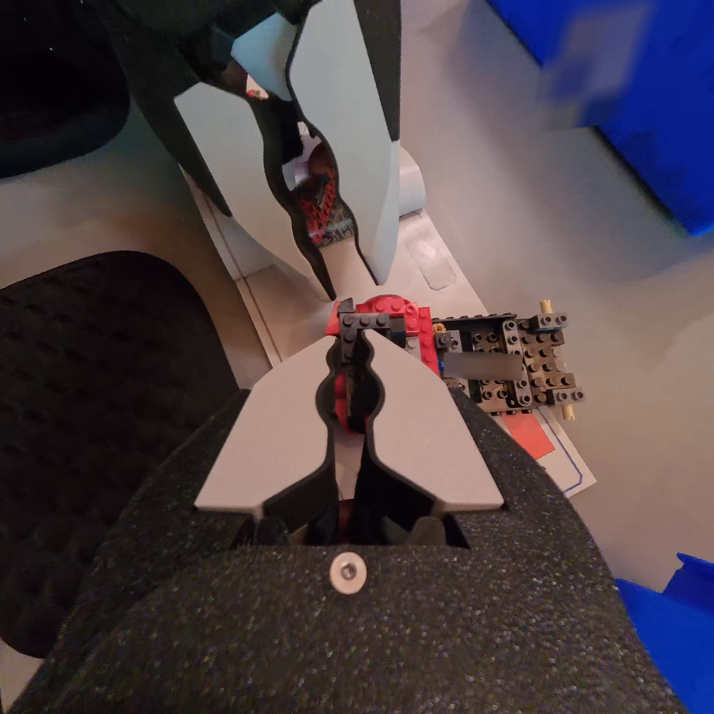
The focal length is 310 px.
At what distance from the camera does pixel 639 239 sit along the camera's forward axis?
20.2cm

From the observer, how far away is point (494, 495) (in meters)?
0.07

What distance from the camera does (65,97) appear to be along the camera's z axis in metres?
0.19

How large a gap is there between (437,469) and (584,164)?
25.6 centimetres

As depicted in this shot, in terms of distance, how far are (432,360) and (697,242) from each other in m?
0.20

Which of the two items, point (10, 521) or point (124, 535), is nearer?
point (124, 535)

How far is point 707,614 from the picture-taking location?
0.11 meters

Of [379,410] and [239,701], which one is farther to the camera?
[379,410]

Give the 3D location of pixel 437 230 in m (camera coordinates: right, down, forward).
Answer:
(0.052, -0.081, 0.198)

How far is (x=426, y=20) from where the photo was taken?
0.805 feet

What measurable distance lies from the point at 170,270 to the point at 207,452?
0.14m

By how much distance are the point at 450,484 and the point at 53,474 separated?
173 mm

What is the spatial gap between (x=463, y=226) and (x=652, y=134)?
4.81 inches

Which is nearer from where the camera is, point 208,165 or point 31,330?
point 208,165

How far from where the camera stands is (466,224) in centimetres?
20.0

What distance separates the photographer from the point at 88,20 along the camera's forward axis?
18.0 centimetres

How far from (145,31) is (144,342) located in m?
0.12

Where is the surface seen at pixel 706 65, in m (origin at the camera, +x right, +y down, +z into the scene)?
(0.175, -0.146, 0.157)

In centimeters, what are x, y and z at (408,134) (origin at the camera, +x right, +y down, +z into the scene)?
(3.6, -15.6, 21.7)

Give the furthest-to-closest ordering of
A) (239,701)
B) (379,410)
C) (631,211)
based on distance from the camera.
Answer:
(631,211)
(379,410)
(239,701)

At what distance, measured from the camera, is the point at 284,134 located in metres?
0.14

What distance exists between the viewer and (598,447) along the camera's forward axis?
168 millimetres

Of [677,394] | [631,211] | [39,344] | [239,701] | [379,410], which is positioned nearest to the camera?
[239,701]
